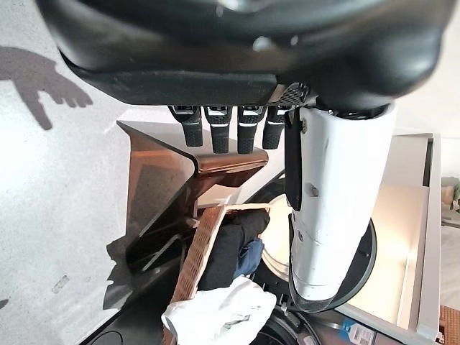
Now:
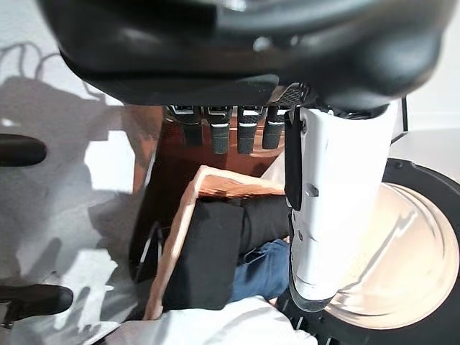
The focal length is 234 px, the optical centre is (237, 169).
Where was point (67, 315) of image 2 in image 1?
[77, 309]
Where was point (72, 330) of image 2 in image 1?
[81, 321]
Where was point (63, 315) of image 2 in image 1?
[74, 309]
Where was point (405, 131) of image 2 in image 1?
hidden
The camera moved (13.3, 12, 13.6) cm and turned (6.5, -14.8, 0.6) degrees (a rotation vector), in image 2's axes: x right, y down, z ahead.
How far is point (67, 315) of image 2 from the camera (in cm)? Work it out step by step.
Same point in image 1: (77, 309)
Lens distortion: small
With the camera's turn undone = (77, 309) rotated by (-6.5, 14.8, -0.6) degrees = (147, 327)
Disparity in x = 147 - 67 = 80 px
Pixels from centre = 147 - 237 = -90 px
Depth = (focal length * move right - pixels from centre * move ahead) / disparity = (234 * 13.3 - (-90) * 13.6) / 80 = (3112.2 - (-1224)) / 80 = 4336.2 / 80 = 54.2 cm
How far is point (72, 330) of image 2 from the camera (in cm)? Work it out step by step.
Same point in image 1: (81, 321)
Lens distortion: small
With the camera's turn undone = (81, 321) rotated by (-6.5, 14.8, -0.6) degrees = (150, 340)
Disparity in x = 150 - 72 = 78 px
Pixels from centre = 150 - 237 = -87 px
Depth = (focal length * move right - pixels from centre * move ahead) / disparity = (234 * 13.3 - (-87) * 13.6) / 78 = (3112.2 - (-1183.2)) / 78 = 4295.4 / 78 = 55.1 cm
